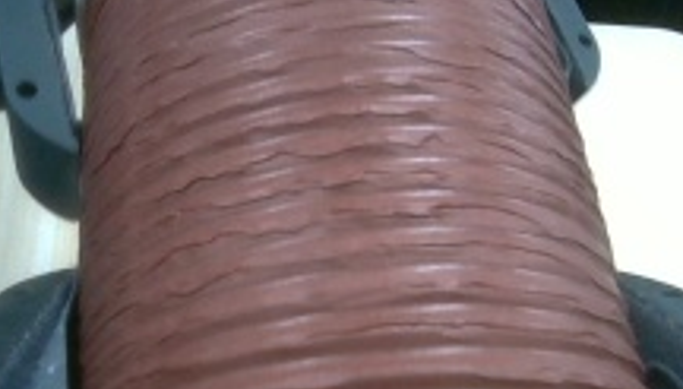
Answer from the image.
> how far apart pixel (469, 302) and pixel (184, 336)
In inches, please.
About 1 in.
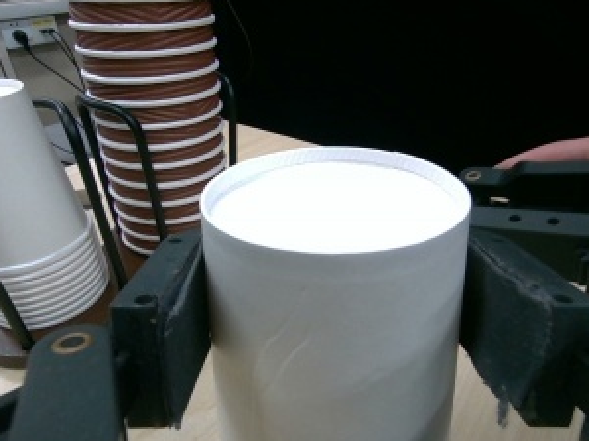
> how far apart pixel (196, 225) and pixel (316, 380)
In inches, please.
About 10 in.
